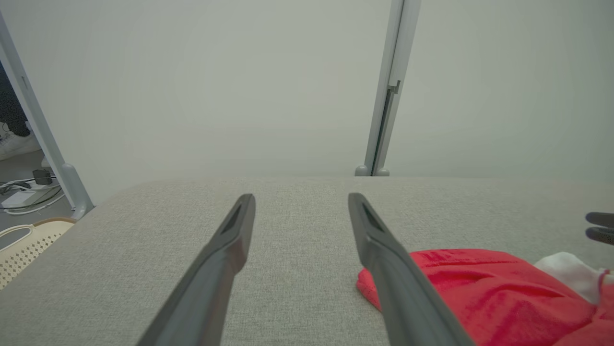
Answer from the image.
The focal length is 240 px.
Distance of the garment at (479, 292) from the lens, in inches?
~7.3 inches.
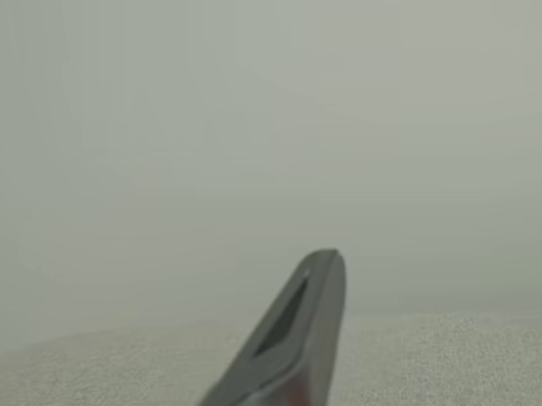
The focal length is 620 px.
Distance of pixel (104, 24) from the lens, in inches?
~29.5 inches.
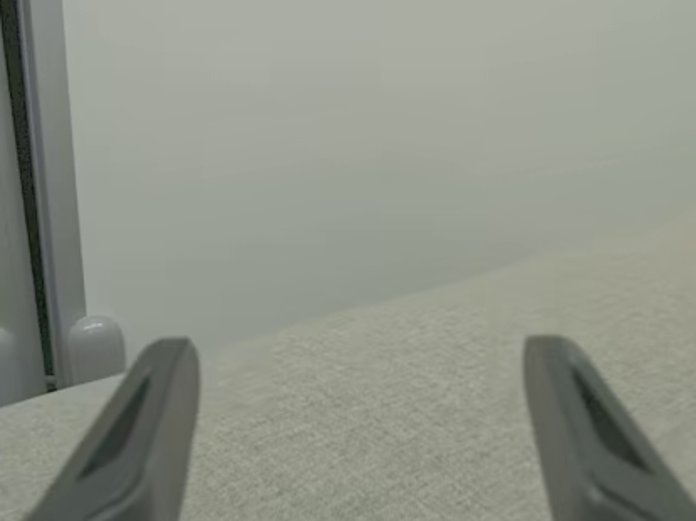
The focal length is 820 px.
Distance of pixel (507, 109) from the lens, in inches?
~29.3 inches.
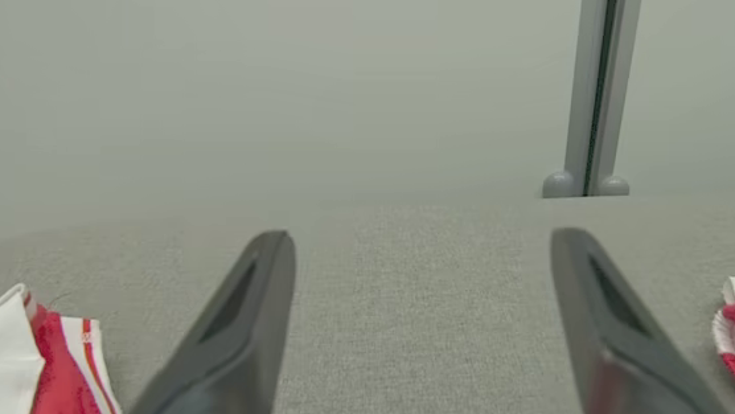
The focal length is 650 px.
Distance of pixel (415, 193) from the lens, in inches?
~32.4 inches.
